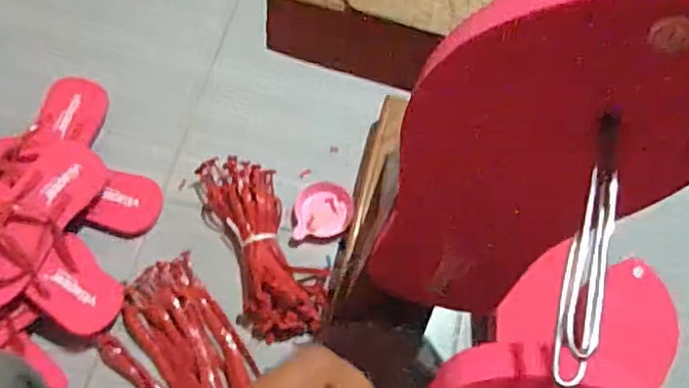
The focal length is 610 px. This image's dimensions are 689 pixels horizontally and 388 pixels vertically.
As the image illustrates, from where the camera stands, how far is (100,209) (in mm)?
704

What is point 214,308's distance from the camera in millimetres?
707

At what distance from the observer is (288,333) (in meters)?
0.695

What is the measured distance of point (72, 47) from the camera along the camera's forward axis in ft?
3.025

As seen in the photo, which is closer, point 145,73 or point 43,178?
point 43,178

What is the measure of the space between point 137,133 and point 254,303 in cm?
28.6

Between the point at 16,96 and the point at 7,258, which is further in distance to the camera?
the point at 16,96

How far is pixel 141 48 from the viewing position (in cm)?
78.6

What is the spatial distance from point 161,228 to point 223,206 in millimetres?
228

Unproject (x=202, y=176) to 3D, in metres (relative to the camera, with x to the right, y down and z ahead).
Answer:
(-0.175, -0.021, 0.742)

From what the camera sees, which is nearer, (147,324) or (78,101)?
(147,324)

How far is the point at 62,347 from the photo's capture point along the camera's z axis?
671 millimetres

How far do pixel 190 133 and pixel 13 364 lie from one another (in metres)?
0.467

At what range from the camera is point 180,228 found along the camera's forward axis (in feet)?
3.062

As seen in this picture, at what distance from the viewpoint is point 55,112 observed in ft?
2.506

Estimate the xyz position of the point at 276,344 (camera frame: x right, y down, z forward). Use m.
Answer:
(-0.079, 0.174, 0.700)

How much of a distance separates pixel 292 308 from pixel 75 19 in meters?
0.590

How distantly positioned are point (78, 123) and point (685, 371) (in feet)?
2.744

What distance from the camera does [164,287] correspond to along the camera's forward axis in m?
0.702

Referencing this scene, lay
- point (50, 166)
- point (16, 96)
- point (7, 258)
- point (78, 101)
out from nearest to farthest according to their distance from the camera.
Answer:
point (7, 258)
point (50, 166)
point (78, 101)
point (16, 96)

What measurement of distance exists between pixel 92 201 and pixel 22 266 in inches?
4.23

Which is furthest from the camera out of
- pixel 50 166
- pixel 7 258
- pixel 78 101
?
pixel 78 101

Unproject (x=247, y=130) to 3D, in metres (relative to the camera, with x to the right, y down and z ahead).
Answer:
(-0.131, -0.085, 0.813)
